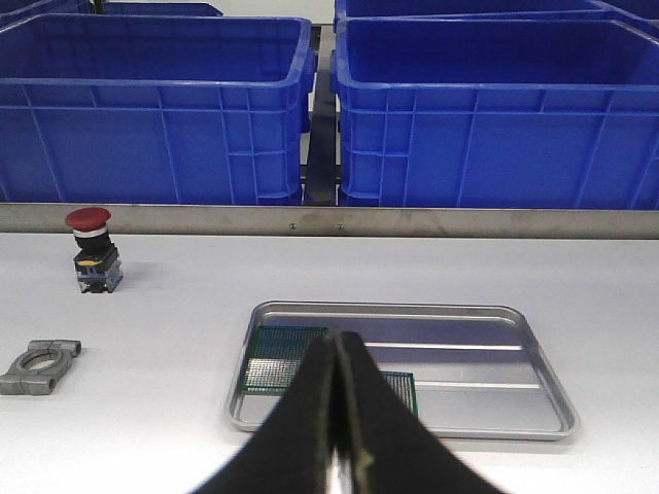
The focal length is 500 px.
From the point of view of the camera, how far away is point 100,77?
2.544 ft

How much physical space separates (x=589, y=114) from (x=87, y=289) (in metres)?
0.51

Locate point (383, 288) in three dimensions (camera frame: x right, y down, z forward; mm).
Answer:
(49, 51, 488)

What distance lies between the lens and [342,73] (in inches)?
20.99

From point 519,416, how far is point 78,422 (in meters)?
0.29

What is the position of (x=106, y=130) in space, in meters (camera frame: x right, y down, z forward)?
(-0.240, -0.113, 0.539)

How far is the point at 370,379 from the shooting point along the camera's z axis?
9.2cm

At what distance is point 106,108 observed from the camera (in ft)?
1.71

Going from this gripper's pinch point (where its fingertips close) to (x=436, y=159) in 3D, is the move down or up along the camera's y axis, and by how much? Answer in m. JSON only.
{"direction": "up", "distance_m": 0.115}

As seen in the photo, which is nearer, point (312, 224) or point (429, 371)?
point (429, 371)

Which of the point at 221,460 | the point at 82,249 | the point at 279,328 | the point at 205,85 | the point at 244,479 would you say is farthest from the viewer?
the point at 205,85

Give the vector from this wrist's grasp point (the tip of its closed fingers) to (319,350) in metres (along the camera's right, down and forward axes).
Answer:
(-0.003, -0.008, -0.013)

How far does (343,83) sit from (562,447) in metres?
0.37

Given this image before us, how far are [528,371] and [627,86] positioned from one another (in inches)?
11.79

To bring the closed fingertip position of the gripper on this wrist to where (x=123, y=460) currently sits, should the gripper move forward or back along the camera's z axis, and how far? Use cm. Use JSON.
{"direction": "forward", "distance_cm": 19.2}

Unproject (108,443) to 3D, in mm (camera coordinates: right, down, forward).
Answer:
(-142, 131, 321)

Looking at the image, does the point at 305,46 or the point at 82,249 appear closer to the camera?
the point at 82,249

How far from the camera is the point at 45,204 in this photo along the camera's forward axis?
584 mm

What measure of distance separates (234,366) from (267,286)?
0.11 m

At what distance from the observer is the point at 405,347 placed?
40.8 centimetres

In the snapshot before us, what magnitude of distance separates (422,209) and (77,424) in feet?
1.28

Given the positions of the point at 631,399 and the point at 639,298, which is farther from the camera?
the point at 639,298

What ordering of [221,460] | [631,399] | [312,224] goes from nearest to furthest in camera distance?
[221,460], [631,399], [312,224]

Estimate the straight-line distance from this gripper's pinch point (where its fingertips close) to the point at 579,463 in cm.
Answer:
27.0

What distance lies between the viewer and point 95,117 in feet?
1.74

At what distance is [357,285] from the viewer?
1.618 ft

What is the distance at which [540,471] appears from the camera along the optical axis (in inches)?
12.13
